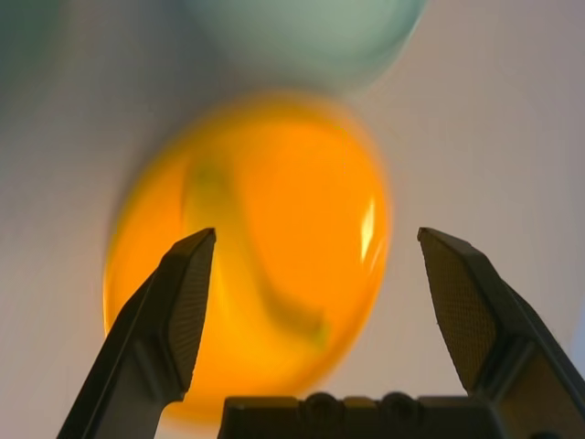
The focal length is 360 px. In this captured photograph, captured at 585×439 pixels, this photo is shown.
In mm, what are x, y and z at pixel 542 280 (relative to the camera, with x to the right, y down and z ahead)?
(337, 81, 472)

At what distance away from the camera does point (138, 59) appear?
16.8 cm

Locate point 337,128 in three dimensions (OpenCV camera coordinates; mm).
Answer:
(32, -59, 233)

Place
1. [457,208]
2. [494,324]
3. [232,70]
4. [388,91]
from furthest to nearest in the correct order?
[457,208]
[388,91]
[232,70]
[494,324]

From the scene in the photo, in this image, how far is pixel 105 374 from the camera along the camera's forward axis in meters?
0.07

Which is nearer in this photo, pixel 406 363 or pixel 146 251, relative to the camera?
pixel 146 251

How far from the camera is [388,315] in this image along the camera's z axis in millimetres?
309

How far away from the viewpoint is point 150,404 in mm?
85

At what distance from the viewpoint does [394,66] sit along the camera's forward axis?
244 mm

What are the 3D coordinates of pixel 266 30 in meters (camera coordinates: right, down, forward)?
(-0.011, -0.102, 0.194)

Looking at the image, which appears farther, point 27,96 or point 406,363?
point 406,363

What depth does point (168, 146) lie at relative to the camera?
183 millimetres

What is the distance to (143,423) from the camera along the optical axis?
81 millimetres

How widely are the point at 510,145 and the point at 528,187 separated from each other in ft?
0.23

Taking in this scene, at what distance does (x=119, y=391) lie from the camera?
0.231ft

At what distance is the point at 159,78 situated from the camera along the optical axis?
0.573 ft

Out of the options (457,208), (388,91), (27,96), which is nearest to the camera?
(27,96)

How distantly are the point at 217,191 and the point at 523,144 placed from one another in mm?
330

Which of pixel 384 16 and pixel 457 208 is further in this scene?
pixel 457 208

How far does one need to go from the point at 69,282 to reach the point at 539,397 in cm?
18.8

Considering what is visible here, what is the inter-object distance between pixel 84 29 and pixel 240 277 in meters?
0.15

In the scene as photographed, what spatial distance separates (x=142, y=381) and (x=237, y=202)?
5.31 inches

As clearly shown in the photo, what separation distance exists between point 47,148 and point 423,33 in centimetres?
24.4
